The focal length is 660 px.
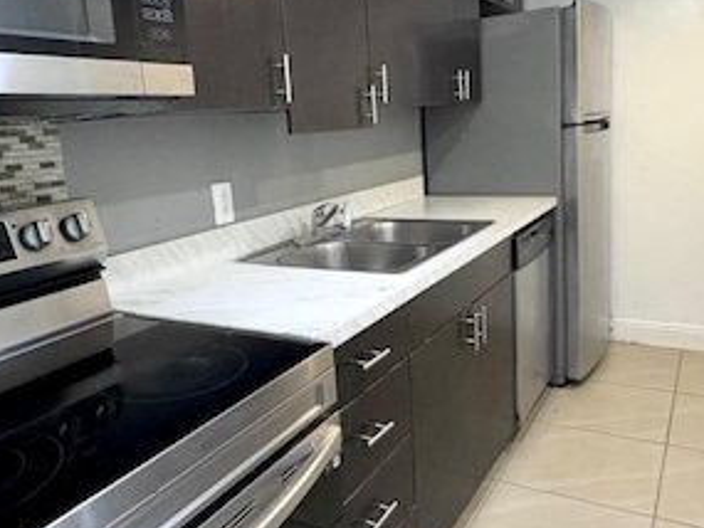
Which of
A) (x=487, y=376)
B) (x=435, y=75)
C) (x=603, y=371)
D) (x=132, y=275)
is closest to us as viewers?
(x=132, y=275)

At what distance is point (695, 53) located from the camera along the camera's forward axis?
324 centimetres

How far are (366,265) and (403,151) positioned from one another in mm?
928

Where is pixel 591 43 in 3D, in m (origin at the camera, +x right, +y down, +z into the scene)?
(1.05, -0.97, 2.90)

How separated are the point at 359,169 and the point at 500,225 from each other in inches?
26.6

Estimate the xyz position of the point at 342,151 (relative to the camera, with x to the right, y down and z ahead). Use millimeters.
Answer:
(-40, -441, 2558)

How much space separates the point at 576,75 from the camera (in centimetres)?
278

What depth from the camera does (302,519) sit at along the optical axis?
1.14 m

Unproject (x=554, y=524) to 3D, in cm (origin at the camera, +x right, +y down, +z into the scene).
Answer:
(63, 81, 212)

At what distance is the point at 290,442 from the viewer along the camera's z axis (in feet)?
3.60

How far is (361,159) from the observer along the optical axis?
2717mm

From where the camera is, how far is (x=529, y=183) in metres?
2.98

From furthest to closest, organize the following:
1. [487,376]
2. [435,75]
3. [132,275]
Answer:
[435,75]
[487,376]
[132,275]

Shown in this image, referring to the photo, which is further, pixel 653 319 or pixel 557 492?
pixel 653 319

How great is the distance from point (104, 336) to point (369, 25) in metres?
1.28

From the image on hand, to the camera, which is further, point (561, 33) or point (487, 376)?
point (561, 33)

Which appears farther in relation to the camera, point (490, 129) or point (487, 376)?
point (490, 129)

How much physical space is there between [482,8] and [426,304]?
6.96 ft

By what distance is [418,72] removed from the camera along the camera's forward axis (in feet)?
7.90

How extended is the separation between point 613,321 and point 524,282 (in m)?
1.42

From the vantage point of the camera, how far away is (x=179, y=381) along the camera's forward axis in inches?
41.8

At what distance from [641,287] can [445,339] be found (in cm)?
220

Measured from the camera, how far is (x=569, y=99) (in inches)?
111
